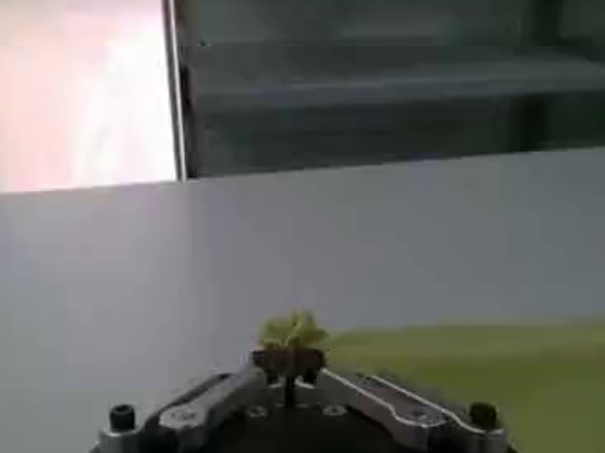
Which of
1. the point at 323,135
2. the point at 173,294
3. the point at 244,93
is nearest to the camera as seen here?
the point at 173,294

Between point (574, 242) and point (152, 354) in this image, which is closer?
point (152, 354)

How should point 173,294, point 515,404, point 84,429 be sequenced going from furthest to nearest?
point 173,294 > point 515,404 > point 84,429

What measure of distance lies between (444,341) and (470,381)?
27 millimetres

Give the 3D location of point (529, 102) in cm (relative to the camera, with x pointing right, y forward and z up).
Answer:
(59.2, 148.2, 32.5)

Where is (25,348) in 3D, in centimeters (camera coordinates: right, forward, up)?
(-14.0, 26.2, -6.2)

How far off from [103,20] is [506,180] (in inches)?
48.76

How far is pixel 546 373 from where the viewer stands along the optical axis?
264mm

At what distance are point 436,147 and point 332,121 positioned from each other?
30.7 centimetres

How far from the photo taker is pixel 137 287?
1.024 feet

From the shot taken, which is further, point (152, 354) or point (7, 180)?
point (7, 180)

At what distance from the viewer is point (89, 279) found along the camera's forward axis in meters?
0.319

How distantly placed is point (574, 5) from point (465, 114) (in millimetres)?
337

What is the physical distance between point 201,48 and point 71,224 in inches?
37.24

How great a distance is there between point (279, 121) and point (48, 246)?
105.1cm

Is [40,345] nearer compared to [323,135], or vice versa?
[40,345]

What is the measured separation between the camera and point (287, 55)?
1190 millimetres

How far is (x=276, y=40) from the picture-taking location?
1293 mm

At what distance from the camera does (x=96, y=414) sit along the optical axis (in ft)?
0.748

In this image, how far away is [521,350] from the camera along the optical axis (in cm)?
27.6

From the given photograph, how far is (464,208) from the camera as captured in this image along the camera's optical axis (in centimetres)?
41.9

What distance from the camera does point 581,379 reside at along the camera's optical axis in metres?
0.262

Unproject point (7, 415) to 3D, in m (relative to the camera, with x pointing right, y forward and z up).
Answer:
(-0.128, 0.224, -0.082)
